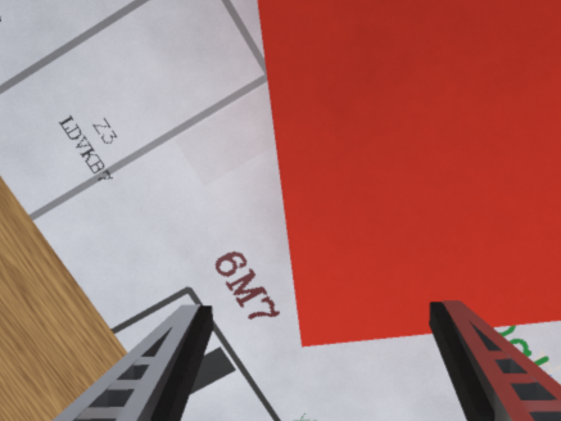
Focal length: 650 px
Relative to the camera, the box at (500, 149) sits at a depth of 23 cm.
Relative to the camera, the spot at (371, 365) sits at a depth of 36 cm.
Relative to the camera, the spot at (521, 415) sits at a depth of 8 cm.
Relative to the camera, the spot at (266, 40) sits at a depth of 23 cm.
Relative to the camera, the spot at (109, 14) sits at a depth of 32 cm.
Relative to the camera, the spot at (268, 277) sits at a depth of 35 cm.
